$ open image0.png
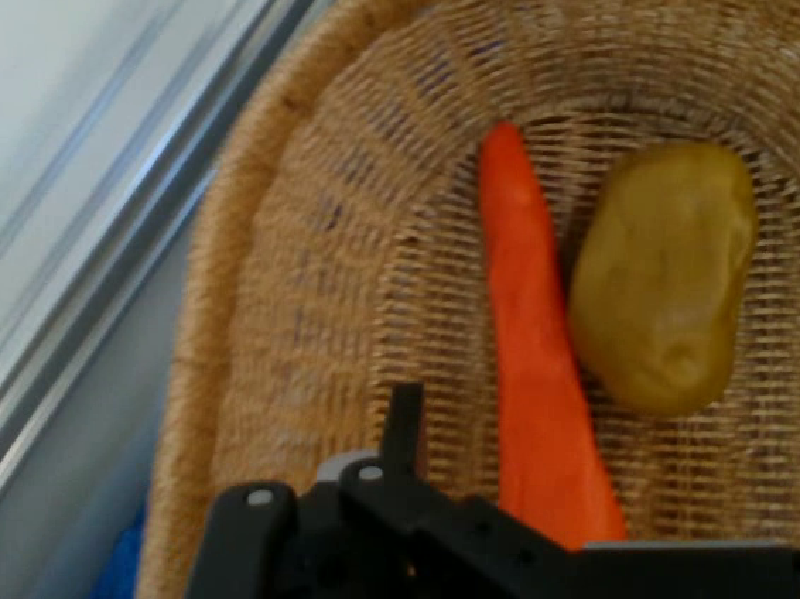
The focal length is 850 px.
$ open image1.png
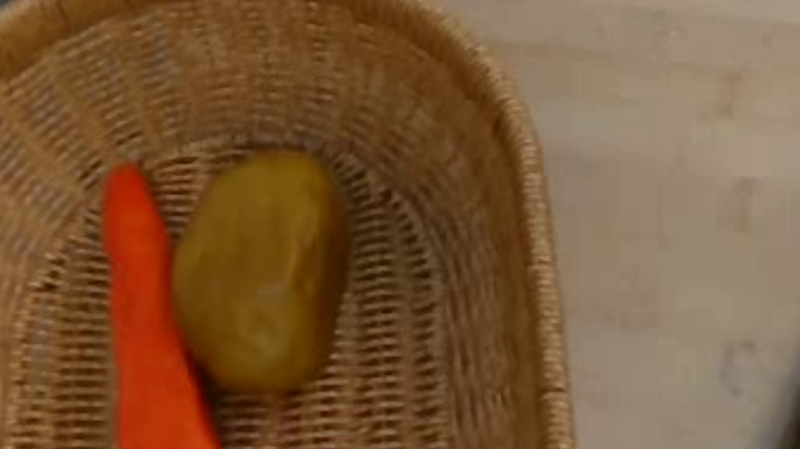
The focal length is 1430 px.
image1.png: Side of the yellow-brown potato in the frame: left.
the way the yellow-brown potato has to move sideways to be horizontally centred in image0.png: left.
